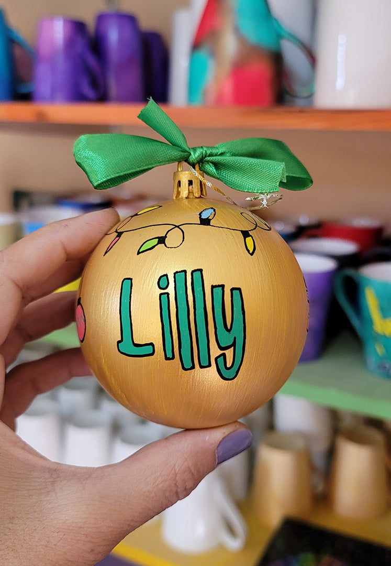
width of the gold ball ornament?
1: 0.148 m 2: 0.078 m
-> 2
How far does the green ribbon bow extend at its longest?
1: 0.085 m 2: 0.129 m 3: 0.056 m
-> 1
